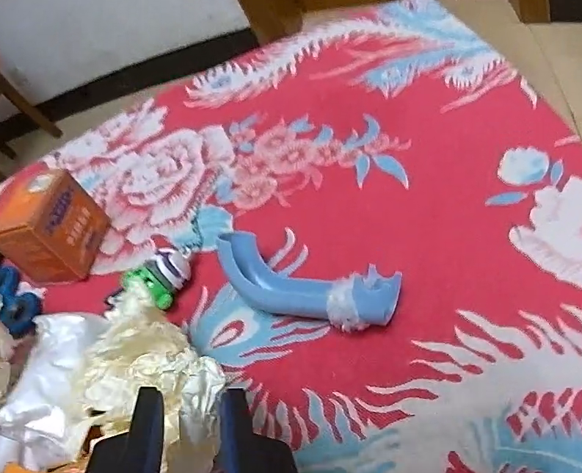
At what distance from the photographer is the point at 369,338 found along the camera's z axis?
157mm

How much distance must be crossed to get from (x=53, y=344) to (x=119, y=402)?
0.06m

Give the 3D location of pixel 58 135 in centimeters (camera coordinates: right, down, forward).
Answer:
(-98.7, -46.5, 176.0)

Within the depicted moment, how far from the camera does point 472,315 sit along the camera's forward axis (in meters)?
0.15

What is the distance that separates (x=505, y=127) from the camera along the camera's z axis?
198 mm

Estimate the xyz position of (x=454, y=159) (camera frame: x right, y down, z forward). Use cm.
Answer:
(7.5, -3.6, 19.6)

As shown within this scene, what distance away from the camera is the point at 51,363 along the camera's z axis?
15.7 cm

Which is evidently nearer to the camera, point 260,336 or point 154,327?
point 154,327

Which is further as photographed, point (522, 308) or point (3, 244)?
point (3, 244)

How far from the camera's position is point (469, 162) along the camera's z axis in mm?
192

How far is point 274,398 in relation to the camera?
154mm

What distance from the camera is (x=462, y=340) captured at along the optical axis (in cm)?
14.5

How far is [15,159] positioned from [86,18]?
0.81 m

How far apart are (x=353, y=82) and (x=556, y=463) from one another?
0.726 ft

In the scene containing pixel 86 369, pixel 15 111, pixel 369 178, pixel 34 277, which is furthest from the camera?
pixel 15 111

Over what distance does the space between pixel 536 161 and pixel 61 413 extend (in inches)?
8.64

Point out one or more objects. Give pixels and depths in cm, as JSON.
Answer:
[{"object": "yellowish wad", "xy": [155, 369], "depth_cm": 13.0}]

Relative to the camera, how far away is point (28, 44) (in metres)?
1.53
